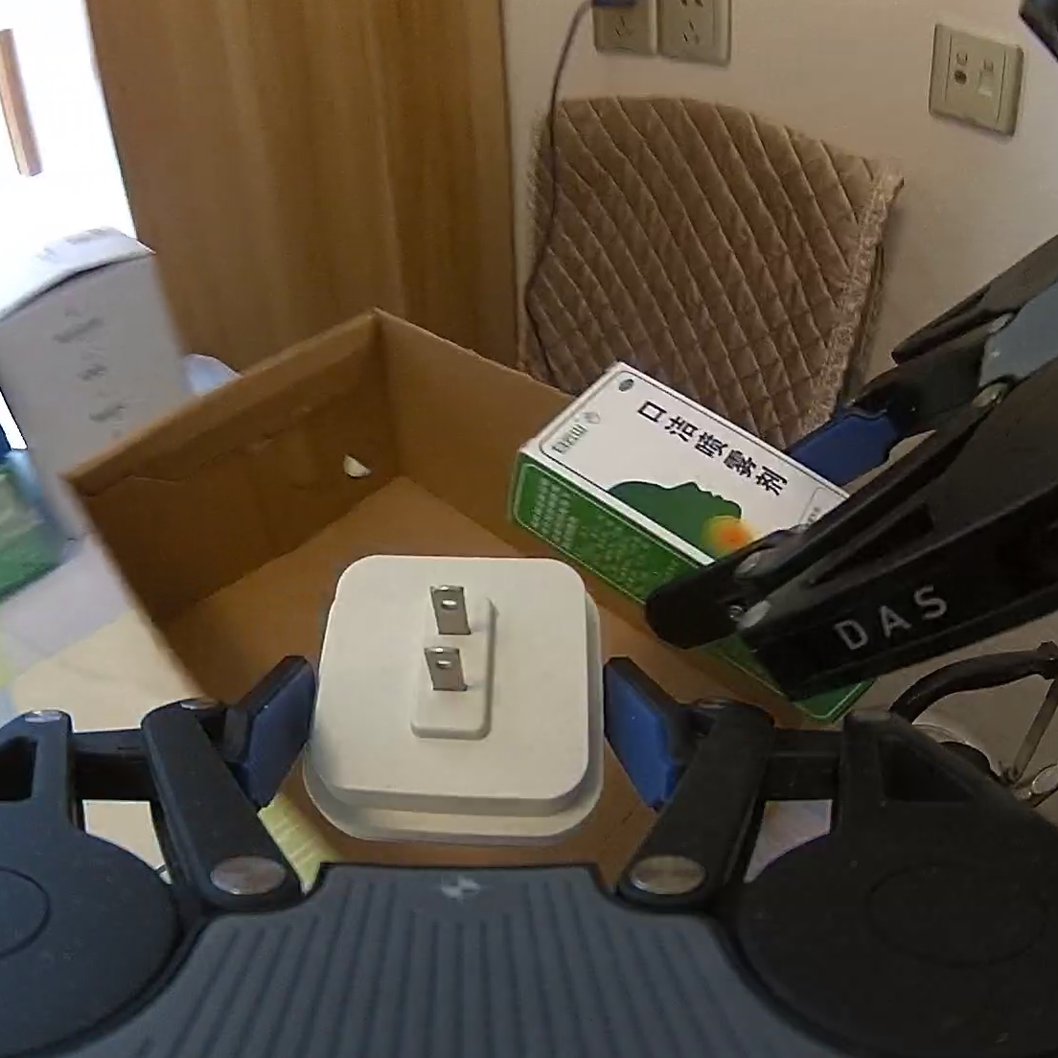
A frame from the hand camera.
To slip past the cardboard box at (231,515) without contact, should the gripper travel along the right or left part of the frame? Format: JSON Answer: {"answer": "right"}
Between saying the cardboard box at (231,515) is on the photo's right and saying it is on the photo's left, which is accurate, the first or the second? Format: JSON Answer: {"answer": "the second"}
